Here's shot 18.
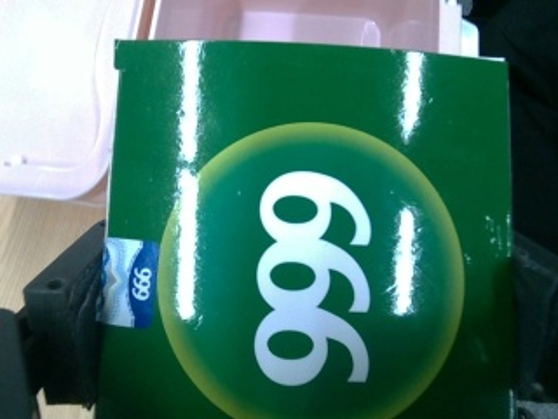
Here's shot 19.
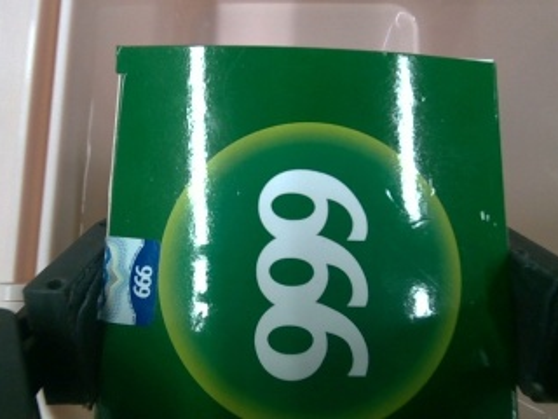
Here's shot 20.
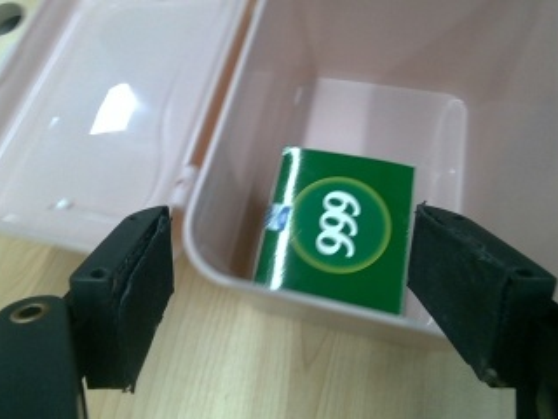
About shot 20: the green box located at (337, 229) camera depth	0.21 m.
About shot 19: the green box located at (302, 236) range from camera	0.07 m.
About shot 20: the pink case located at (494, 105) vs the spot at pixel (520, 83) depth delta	0.04 m.
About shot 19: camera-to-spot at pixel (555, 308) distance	0.07 m.
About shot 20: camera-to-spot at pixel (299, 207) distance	0.21 m.
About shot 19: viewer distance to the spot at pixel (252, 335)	0.07 m.
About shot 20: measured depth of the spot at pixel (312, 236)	0.20 m.
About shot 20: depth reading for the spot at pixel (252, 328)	0.27 m.
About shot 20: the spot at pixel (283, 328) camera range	0.27 m.
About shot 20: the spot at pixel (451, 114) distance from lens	0.32 m.
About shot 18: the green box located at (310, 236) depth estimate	0.07 m.
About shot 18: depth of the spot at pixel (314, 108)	0.08 m.
